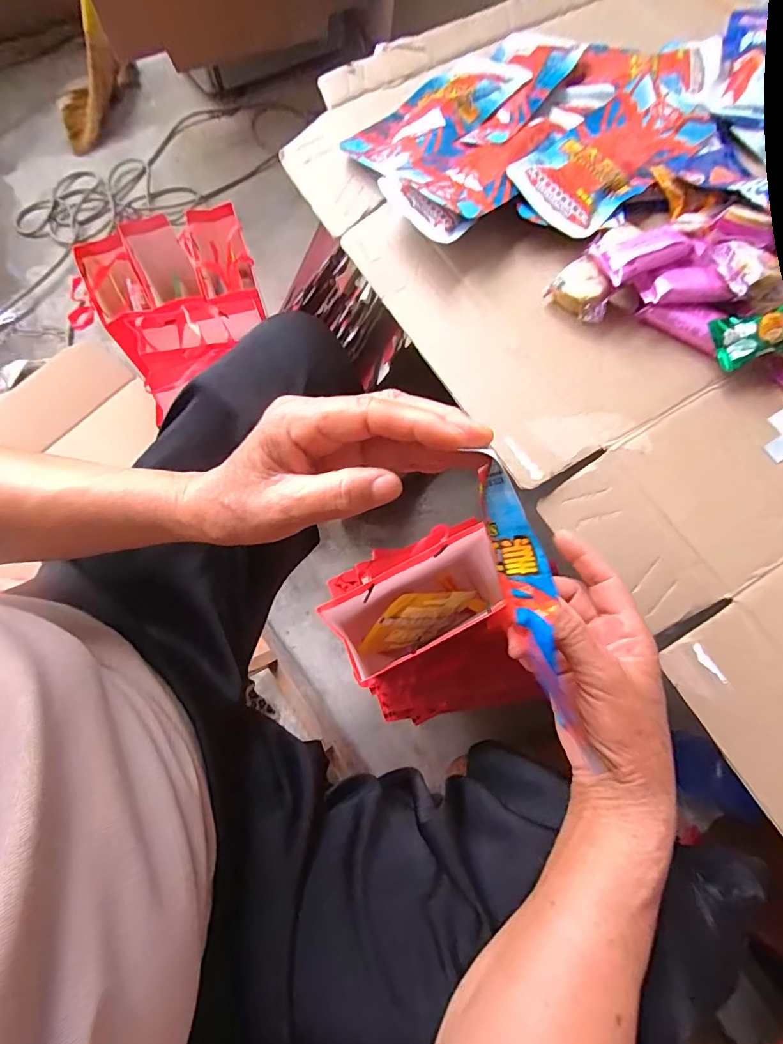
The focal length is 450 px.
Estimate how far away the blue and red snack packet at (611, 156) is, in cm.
42.7
